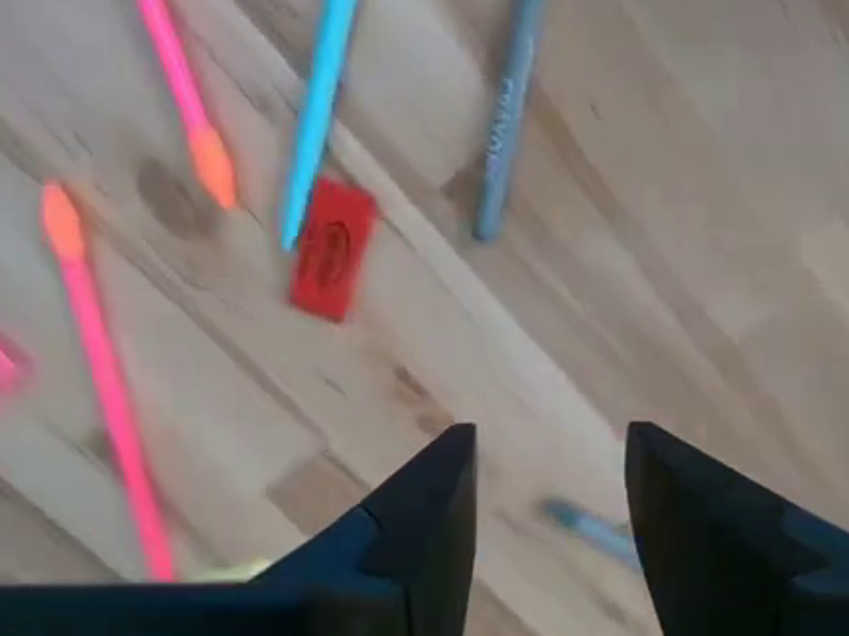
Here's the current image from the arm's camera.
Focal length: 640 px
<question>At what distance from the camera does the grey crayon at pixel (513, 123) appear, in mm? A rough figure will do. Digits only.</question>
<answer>200</answer>
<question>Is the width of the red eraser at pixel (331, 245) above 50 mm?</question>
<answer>No.</answer>
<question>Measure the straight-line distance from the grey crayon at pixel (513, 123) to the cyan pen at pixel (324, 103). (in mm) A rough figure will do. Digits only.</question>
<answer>60</answer>
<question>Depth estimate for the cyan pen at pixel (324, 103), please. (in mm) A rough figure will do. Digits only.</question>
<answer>201</answer>
